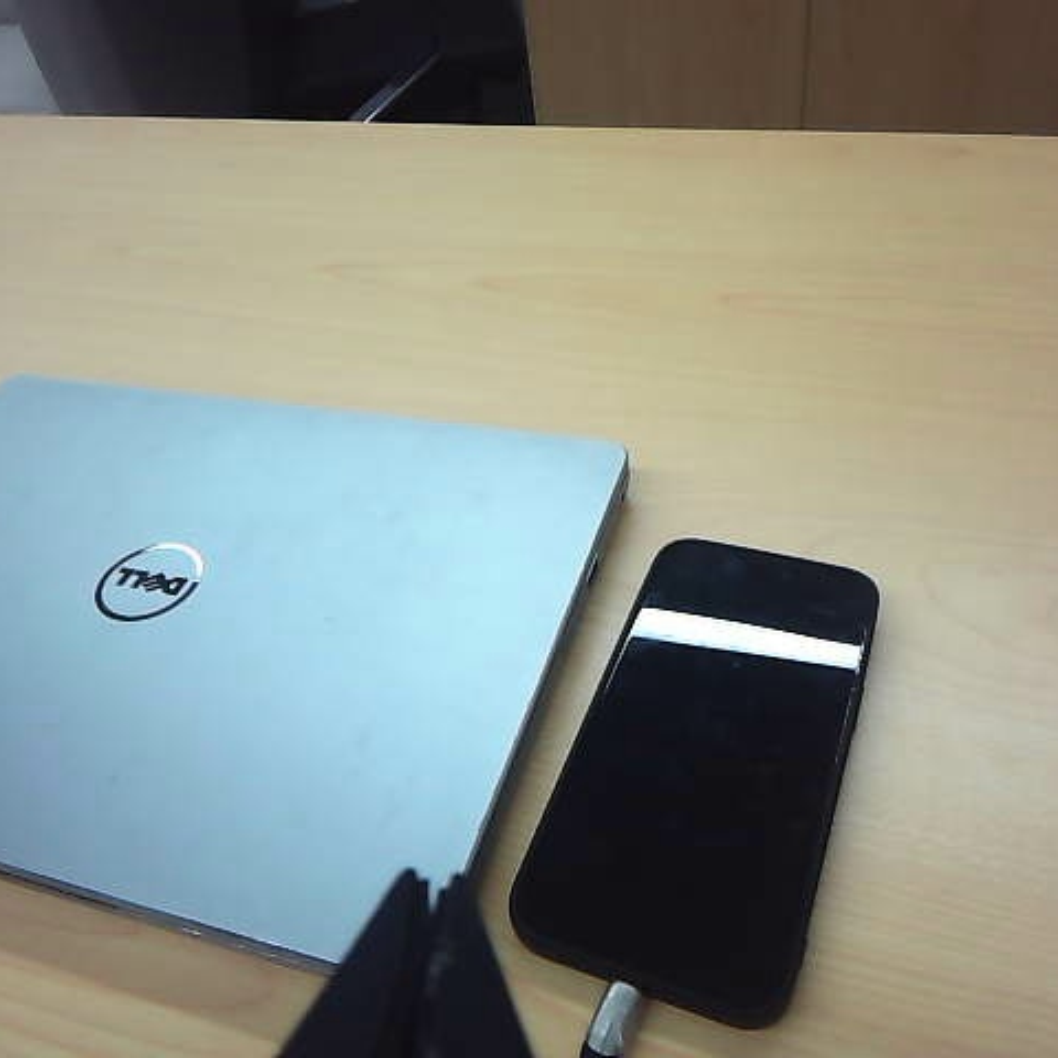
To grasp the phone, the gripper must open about 3.1 inches.
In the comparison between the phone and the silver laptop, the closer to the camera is the phone.
